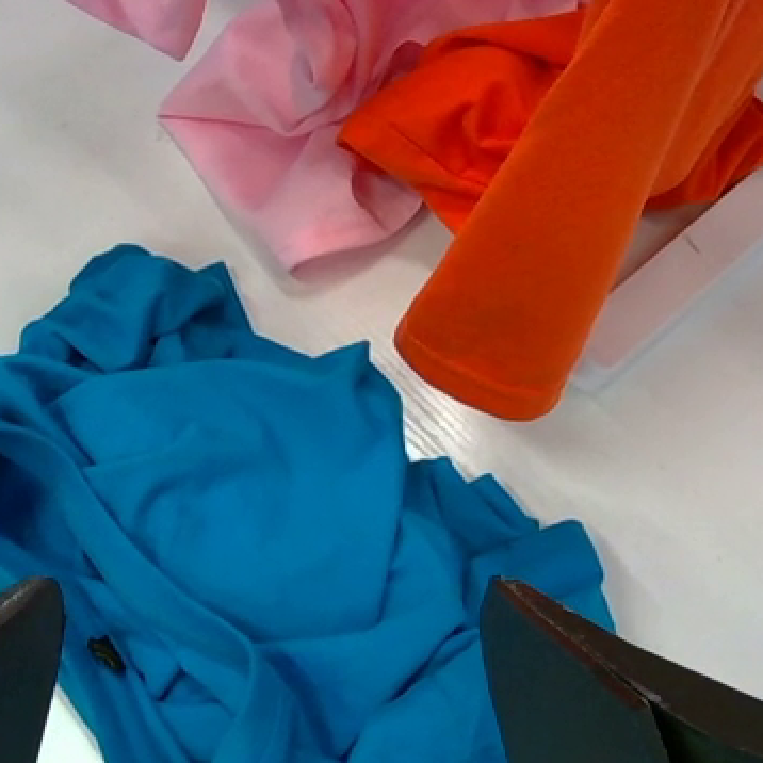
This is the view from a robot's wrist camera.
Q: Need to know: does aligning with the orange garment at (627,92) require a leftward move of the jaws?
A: No.
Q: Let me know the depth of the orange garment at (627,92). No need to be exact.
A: 20 cm.
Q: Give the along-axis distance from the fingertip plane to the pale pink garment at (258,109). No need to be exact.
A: 37 cm.
